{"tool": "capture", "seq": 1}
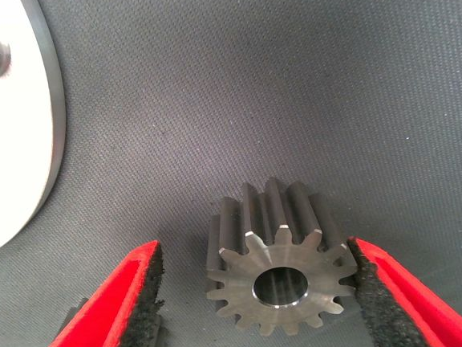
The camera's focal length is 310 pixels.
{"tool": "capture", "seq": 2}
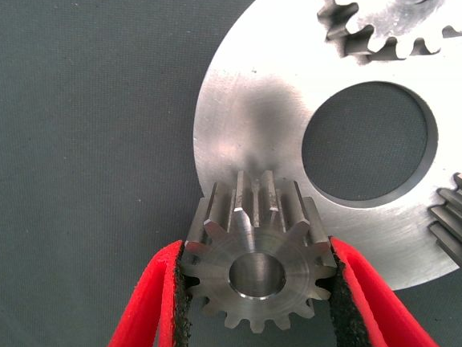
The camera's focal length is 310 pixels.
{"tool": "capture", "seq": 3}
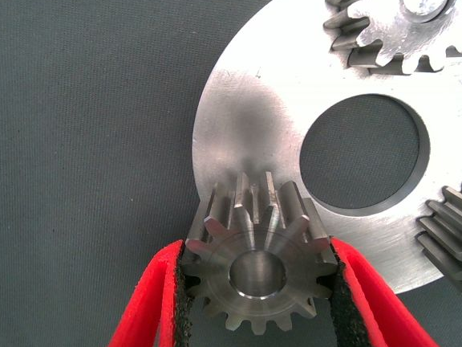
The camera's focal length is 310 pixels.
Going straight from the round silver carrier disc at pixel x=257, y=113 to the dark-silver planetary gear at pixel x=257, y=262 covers 6cm.
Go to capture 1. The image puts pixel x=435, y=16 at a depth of 8cm.
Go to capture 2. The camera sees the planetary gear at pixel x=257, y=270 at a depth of 9cm.
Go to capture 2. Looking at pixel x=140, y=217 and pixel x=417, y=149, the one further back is pixel x=140, y=217.
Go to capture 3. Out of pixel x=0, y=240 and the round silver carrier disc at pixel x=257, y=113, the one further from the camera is pixel x=0, y=240.
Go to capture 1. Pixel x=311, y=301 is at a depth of 9cm.
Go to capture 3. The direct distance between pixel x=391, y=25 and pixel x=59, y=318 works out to 20cm.
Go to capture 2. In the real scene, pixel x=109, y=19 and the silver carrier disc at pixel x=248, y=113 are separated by 6cm, point to point.
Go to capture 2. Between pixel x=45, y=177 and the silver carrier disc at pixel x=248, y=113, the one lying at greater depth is pixel x=45, y=177.
